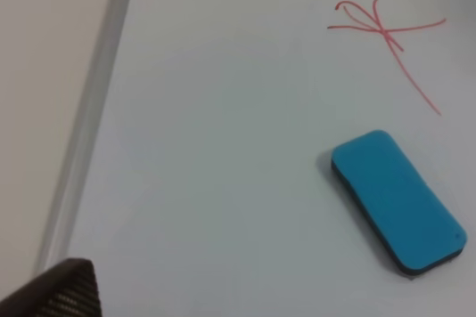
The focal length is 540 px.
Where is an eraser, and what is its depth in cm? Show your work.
Position in the image: (399, 199)
Endpoints: (356, 138), (440, 262)
Span in pixels = √((440 − 356)² + (262 − 138)²) = 150 px
Actual span ≈ 10.4 cm
Distance = focal length × actual span ÷ span in pixels = 540 × 10.4 ÷ 150 = 37.4 cm
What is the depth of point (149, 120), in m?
0.43
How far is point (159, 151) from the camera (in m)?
0.42
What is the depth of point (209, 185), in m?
0.40
